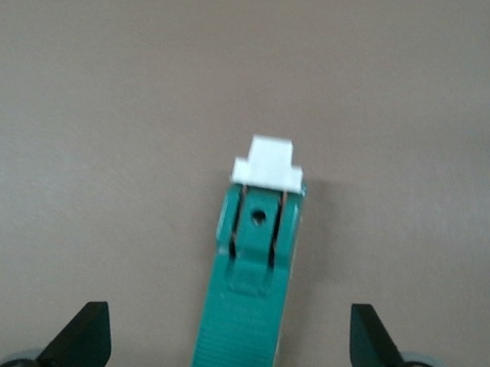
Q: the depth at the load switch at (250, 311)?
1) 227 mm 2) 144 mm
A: 1
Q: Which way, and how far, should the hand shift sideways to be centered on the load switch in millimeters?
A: 7 mm to the right.
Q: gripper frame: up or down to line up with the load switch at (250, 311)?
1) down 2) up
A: 1
